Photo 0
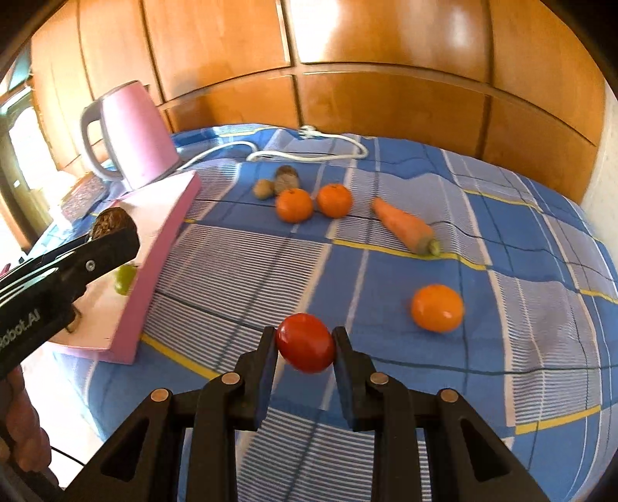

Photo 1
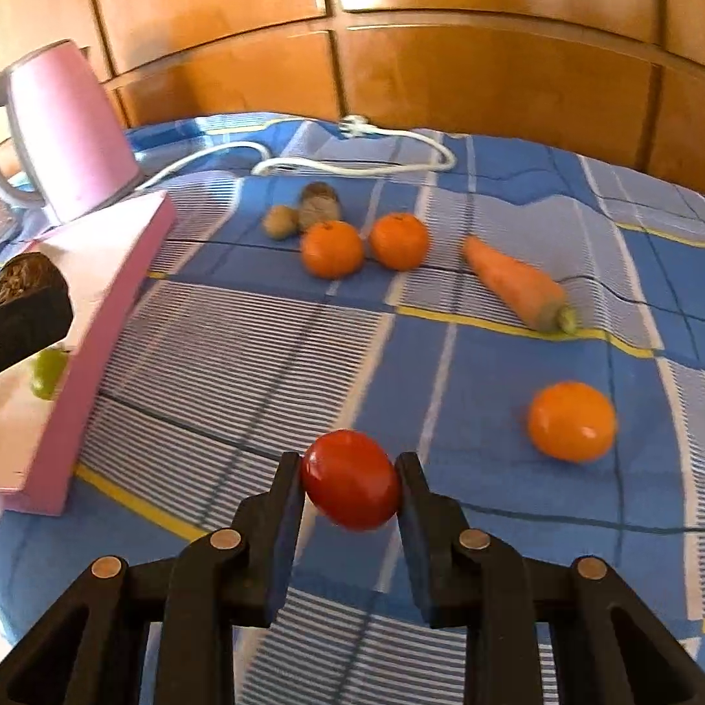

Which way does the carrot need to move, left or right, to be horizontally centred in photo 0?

Left.

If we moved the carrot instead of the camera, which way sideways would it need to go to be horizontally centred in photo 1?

Left.

